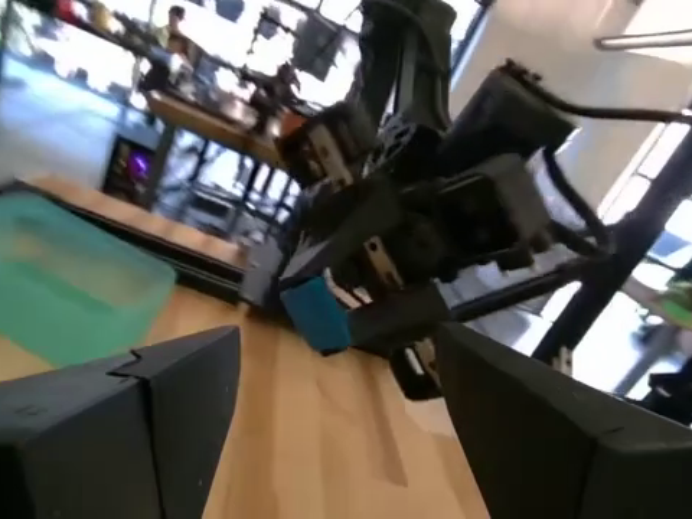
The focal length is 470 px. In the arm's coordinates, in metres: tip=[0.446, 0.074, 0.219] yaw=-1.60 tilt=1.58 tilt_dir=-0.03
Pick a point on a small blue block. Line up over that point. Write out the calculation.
Small blue block: at (316, 312)
Going straight down, the gripper lands: below the picture
Offset right in the picture ≈ 0.013 m
Offset up in the picture ≈ 0.091 m
Picture right, in the arm's axes = (cos(yaw), sin(yaw)) = (cos(-1.60), sin(-1.60)) = (-0.029, -1.000)
Picture up, in the arm's axes = (-sin(yaw), cos(yaw)) = (1.000, -0.029)
Move = offset right · picture right + offset up · picture up = 0.013 · (-0.029, -1.000) + 0.091 · (1.000, -0.029) = (0.091, -0.016) m
Target = tip + move = (0.446, 0.074) + (0.091, -0.016) = (0.537, 0.058) m
Distance to move = √(0.091² + (-0.016)²) = 0.092 m
Lined up already (within 0.02 m)? 0.092 ≥ 0.02, so no
